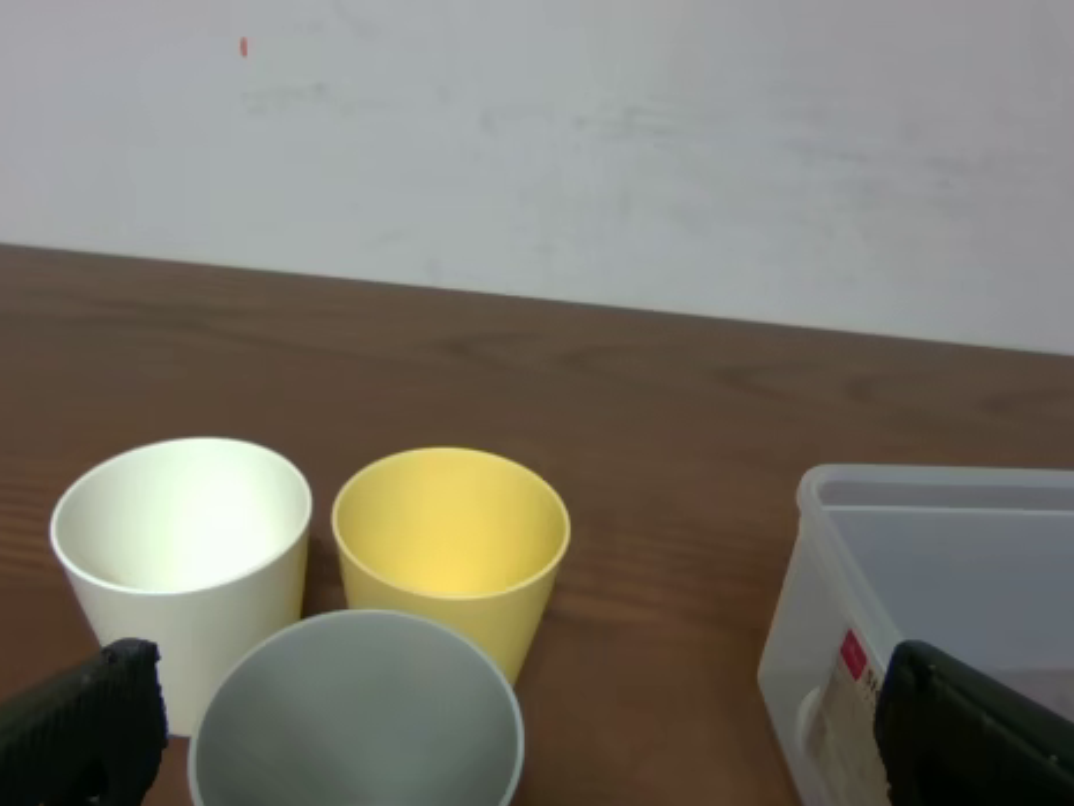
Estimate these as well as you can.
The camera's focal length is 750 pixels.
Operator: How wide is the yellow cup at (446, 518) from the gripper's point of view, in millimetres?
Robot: 79 millimetres
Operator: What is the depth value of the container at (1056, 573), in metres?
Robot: 0.293 metres
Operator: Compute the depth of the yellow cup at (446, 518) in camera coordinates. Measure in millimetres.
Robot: 289 millimetres
